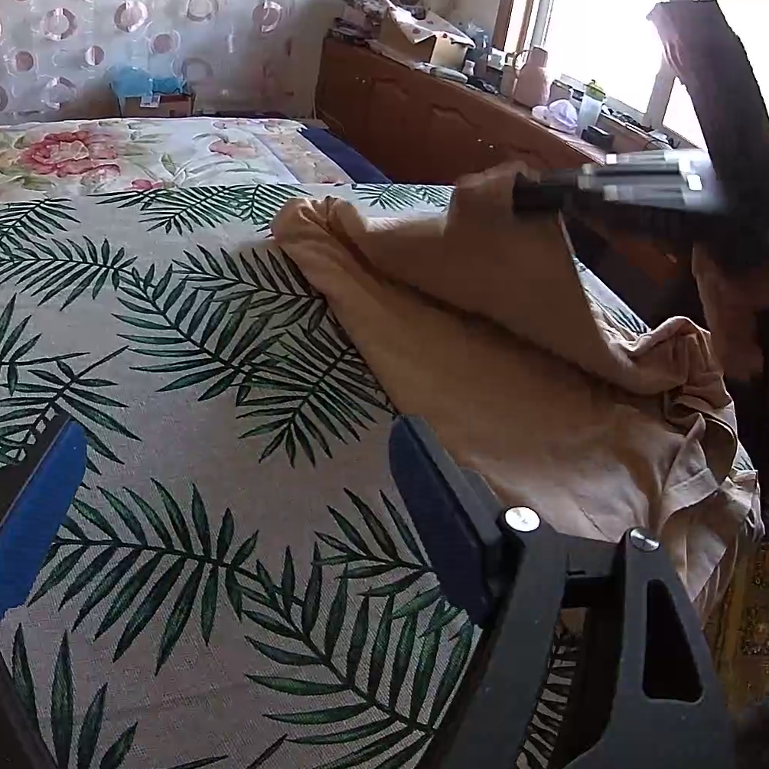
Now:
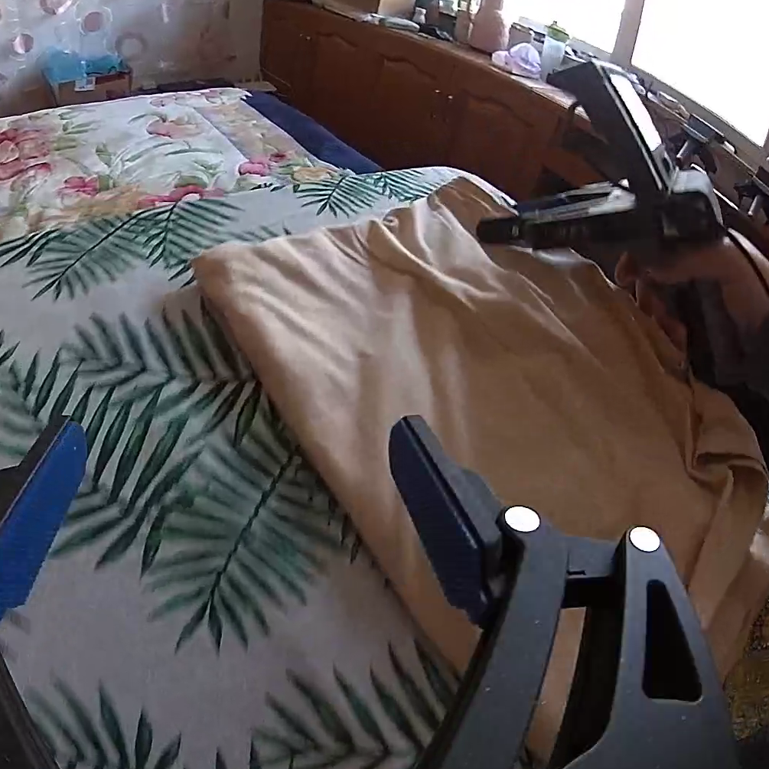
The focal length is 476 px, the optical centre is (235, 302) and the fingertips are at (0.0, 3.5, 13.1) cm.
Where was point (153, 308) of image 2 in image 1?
[243, 248]
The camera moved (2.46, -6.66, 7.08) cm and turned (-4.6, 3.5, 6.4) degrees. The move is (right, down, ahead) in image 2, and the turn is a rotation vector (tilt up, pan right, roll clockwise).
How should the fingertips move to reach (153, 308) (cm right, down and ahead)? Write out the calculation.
Match in image 1: (243, 248)
Lens distortion: small
With the camera's turn undone = (243, 248) rotated by (4.6, -3.5, -6.4) degrees = (206, 210)
Shift in y = 210 - 308 = -98 px
Pixels from centre = 210 - 302 = -92 px
Depth = (focal length × move down - pixels from centre × move ahead) / shift = (476 × (-6.66) - (-92) × 7.08) / (-98) = (-3170.16 - (-651.36)) / (-98) = -2518.8 / (-98) = 25.7 cm
Right of the camera = (x - centre x) × depth / focal length = (153 - 235) × 25.7 / 476 = -4.4 cm
Down from the camera = (y - centre y) × depth / focal length = (308 - 302) × 25.7 / 476 = 0.3 cm
Offset = (right, down, depth) - fingertips = (-4.4, 0.3, 25.7) - (0.0, 3.5, 13.1) = (-4.4, -3.2, 12.6) cm
Between the fingers? no
